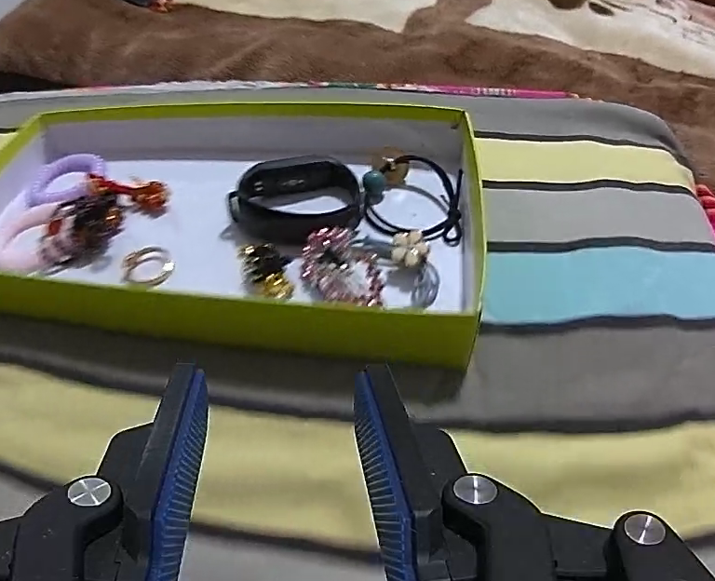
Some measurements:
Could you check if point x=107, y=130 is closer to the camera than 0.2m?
No
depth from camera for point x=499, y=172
~0.32m
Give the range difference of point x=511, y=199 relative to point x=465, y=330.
~0.09m
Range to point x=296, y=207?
~0.30m
